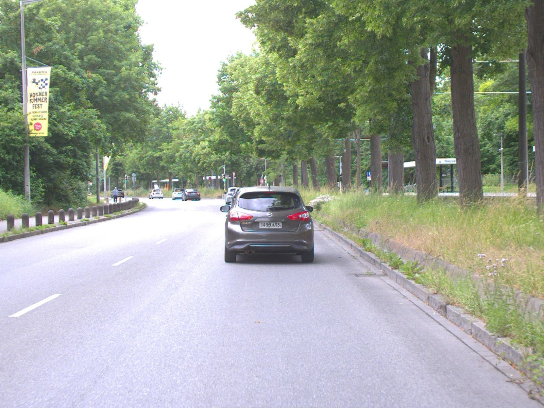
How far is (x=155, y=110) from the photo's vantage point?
7993 cm

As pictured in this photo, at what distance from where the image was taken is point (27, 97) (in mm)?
63399

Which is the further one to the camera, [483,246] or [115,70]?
[115,70]

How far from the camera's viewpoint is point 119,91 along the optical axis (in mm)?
78642

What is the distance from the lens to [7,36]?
219 feet

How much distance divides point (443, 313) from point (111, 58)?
66914 millimetres

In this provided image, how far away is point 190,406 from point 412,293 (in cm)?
888

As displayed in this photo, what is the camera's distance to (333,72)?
3049 cm

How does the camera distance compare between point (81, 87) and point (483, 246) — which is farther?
point (81, 87)

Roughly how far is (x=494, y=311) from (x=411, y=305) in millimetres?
3460

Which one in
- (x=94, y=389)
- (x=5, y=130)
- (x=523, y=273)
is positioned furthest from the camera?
(x=5, y=130)

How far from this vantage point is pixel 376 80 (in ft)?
95.2

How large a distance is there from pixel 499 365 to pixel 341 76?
20976 millimetres

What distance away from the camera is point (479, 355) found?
10508mm

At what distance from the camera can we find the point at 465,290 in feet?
42.7

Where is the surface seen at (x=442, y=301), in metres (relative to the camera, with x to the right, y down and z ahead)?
(2.11, 1.20, 14.41)

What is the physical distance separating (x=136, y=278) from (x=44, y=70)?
43418 mm

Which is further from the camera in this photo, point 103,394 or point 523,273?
point 523,273

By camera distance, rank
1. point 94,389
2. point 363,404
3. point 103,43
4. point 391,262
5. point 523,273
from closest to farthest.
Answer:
1. point 363,404
2. point 94,389
3. point 523,273
4. point 391,262
5. point 103,43

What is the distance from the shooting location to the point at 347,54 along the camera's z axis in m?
30.4

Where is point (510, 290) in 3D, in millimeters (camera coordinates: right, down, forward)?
(2262, 811, 11030)

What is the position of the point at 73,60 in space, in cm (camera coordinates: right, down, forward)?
(-1148, -826, 6754)

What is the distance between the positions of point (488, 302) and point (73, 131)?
53.4m
